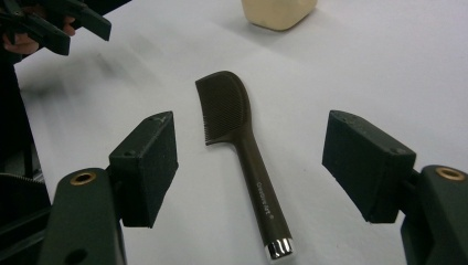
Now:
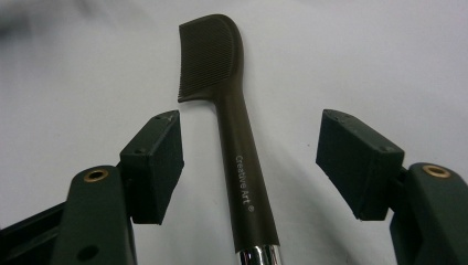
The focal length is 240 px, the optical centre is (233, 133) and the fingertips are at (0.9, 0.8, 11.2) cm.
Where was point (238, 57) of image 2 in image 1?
[247, 106]
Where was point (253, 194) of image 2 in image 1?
[271, 207]
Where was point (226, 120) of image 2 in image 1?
[246, 159]
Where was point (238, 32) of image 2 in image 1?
[243, 85]
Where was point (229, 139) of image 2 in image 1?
[250, 172]
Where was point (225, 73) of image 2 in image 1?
[239, 120]
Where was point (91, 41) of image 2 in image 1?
[119, 99]
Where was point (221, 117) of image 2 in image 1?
[241, 155]
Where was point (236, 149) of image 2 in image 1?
[256, 178]
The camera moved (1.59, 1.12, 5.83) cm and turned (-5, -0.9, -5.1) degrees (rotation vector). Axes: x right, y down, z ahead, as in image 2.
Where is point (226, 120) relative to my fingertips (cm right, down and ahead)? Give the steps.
Match in image 1: (246, 159)
Lens distortion: small
With the camera's turn undone = (246, 159) rotated by (5, 0.9, 5.1) degrees = (248, 139)
Parallax in x = 248 - 226 = 22 px
Pixels from centre = 248 - 233 = 15 px
Depth = (focal length × move right - pixels from centre × move ahead) / parallax = (240 × 1.59 - 15 × 5.83) / 22 = (381.6 - 87.45) / 22 = 294.15 / 22 = 13.4 cm
Right of the camera = (x - centre x) × depth / focal length = (226 - 233) × 13.4 / 240 = -0.4 cm
Down from the camera = (y - centre y) × depth / focal length = (120 - 133) × 13.4 / 240 = -0.7 cm
Offset = (right, down, depth) - fingertips = (-0.4, -0.7, 13.4) - (0.9, 0.8, 11.2) = (-1.3, -1.5, 2.2) cm
If I closed now, would that point be between the fingertips? no
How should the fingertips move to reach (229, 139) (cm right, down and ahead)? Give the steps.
Match in image 1: (250, 172)
Lens distortion: small
With the camera's turn undone = (250, 172) rotated by (5, 0.9, 5.1) degrees = (251, 152)
Parallax in x = 251 - 229 = 22 px
Pixels from centre = 251 - 233 = 18 px
Depth = (focal length × move right - pixels from centre × move ahead) / parallax = (240 × 1.59 - 18 × 5.83) / 22 = (381.6 - 104.94) / 22 = 276.66 / 22 = 12.6 cm
Right of the camera = (x - centre x) × depth / focal length = (229 - 233) × 12.6 / 240 = -0.2 cm
Down from the camera = (y - centre y) × depth / focal length = (139 - 133) × 12.6 / 240 = 0.3 cm
Offset = (right, down, depth) - fingertips = (-0.2, 0.3, 12.6) - (0.9, 0.8, 11.2) = (-1.1, -0.5, 1.4) cm
If I closed now, would that point be between the fingertips? maybe
